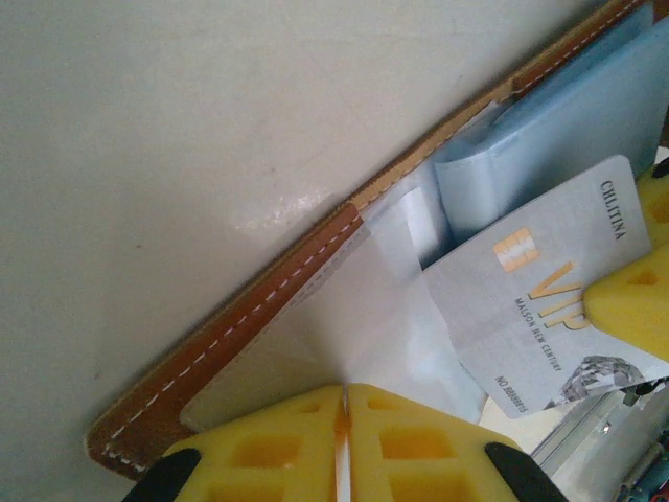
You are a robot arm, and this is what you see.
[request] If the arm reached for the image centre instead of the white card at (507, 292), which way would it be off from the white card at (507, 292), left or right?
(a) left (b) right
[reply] a
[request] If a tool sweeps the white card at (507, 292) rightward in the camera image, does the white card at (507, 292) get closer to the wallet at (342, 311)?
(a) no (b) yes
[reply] a
